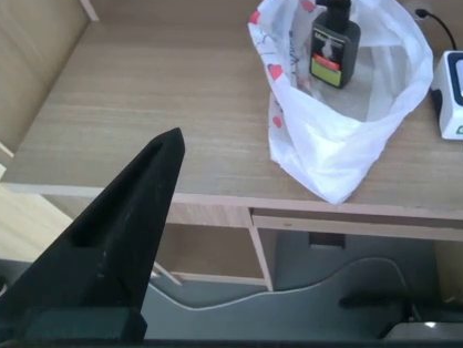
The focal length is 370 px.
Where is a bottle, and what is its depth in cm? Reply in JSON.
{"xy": [336, 31], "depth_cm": 47.9}
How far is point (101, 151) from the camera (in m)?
0.50
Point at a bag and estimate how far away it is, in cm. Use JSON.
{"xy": [332, 125], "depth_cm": 37.7}
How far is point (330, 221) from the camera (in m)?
0.55
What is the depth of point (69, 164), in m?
0.49
